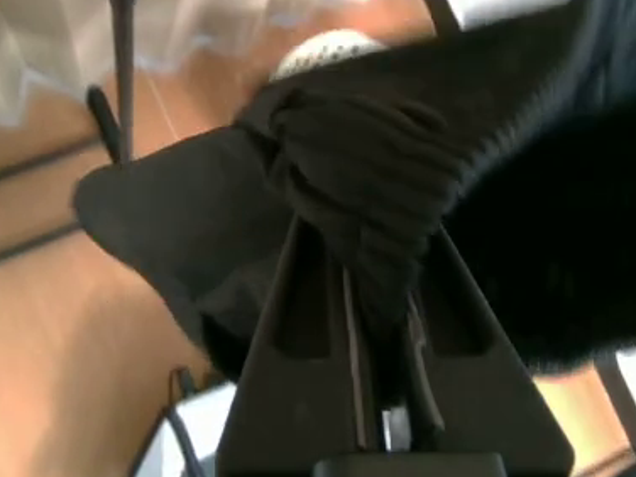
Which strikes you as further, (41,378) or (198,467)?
(41,378)

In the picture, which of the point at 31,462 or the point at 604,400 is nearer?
the point at 31,462

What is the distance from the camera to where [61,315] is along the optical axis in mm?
1163

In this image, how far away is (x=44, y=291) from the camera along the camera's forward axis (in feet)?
3.804

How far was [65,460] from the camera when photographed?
1.132m

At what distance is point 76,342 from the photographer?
3.828 feet

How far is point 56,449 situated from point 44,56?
0.783 meters

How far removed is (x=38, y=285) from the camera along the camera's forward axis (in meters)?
1.156

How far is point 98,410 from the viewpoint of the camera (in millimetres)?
1164

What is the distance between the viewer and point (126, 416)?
117.9 centimetres

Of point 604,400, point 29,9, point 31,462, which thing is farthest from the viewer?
point 604,400

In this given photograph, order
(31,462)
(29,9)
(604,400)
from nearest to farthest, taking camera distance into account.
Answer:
(29,9), (31,462), (604,400)

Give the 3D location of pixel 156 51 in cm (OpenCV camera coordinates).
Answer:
(-35.5, -41.3, 120.2)

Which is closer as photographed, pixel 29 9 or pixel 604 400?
pixel 29 9

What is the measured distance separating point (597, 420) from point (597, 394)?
6.6cm

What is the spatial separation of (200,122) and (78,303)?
49.1cm

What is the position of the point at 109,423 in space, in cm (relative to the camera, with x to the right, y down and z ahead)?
(-43.5, 38.4, 116.7)

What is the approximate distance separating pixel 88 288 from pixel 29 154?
31.6 centimetres

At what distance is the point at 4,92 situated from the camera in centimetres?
104.0

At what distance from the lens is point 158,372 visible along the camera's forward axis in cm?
121.0

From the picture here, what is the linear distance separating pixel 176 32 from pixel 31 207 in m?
0.479

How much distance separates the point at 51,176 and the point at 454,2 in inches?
43.82

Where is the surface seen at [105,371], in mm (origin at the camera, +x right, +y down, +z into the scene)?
(-447, 278, 1178)
